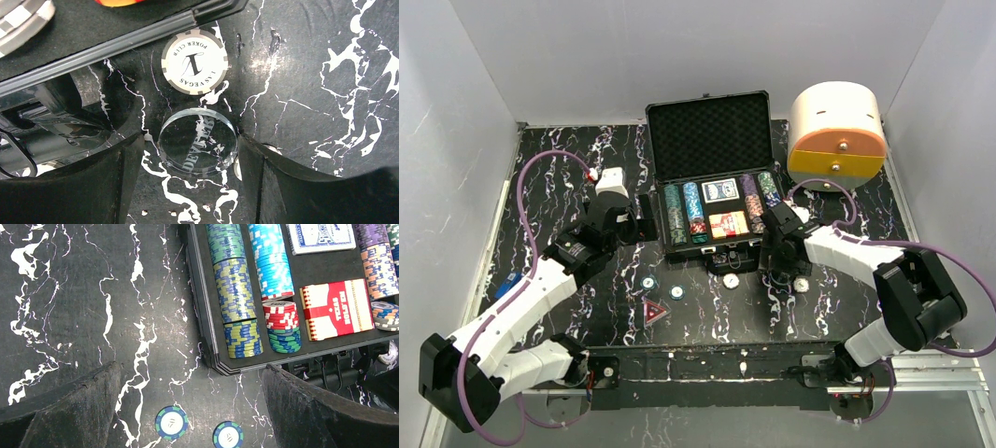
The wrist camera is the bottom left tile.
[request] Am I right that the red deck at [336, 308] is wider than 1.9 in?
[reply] yes
